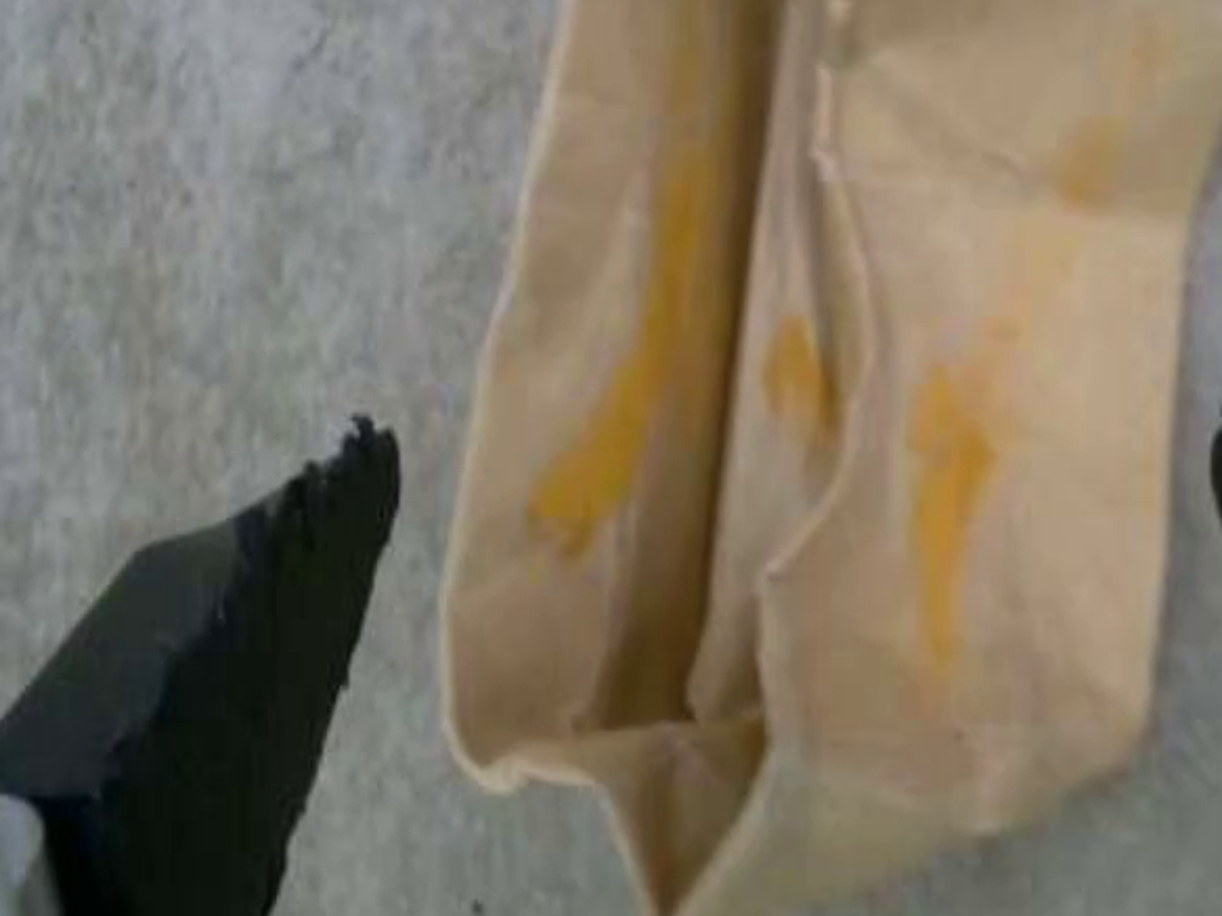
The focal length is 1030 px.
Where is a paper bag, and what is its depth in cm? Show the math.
Location: (856, 344)
Edge pixels: (509, 269), (1177, 371)
Apparent size = sqrt((1177 - 509)^2 + (371 - 269)^2) = 676 px
Actual size: about 12.3 cm
Depth = focal length * actual size / apparent size = 1030 * 12.3 / 676 = 18.7 cm
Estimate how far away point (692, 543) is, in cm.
20.6
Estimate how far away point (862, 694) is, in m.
0.167
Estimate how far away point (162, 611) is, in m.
0.089
